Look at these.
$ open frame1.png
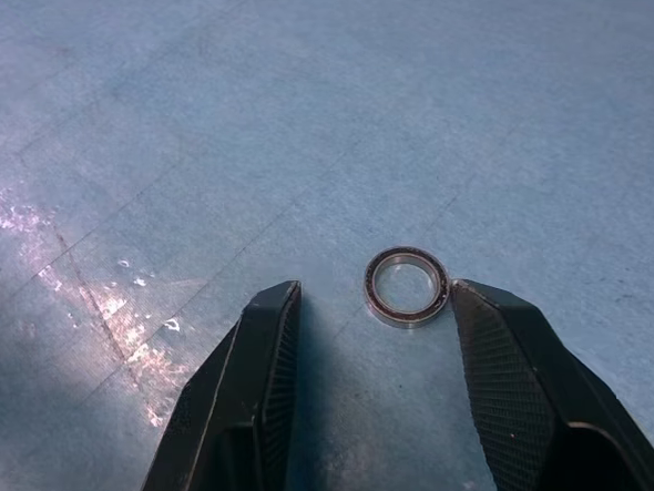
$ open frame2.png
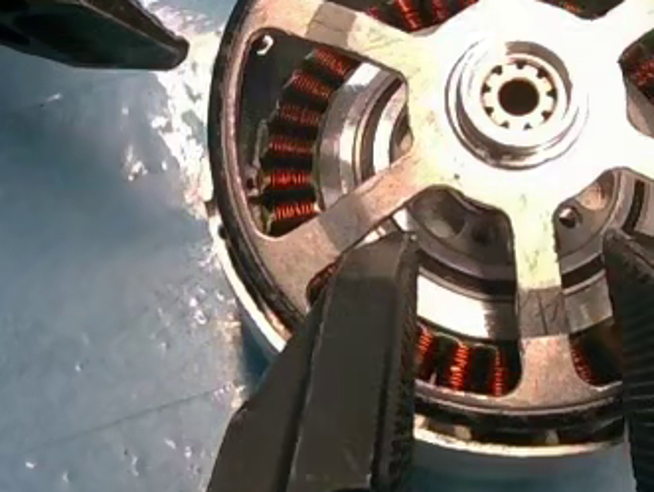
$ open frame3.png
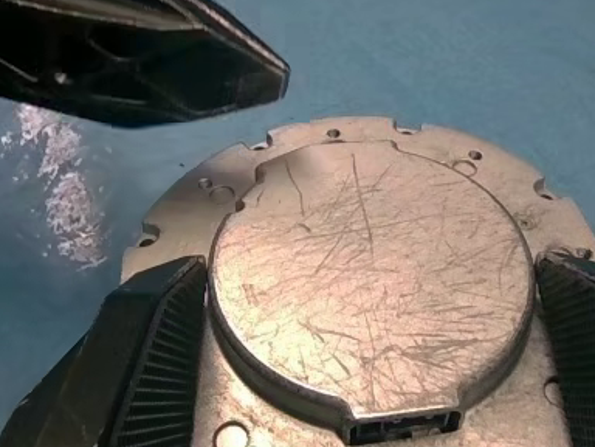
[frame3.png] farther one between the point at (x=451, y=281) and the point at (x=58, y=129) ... point at (x=58, y=129)
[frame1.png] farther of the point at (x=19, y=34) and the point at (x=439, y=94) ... point at (x=19, y=34)
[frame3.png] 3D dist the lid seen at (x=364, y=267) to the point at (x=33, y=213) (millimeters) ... 111
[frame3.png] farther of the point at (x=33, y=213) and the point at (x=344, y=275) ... point at (x=33, y=213)
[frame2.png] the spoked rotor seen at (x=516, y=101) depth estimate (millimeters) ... 100
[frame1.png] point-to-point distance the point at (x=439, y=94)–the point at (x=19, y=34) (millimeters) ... 178
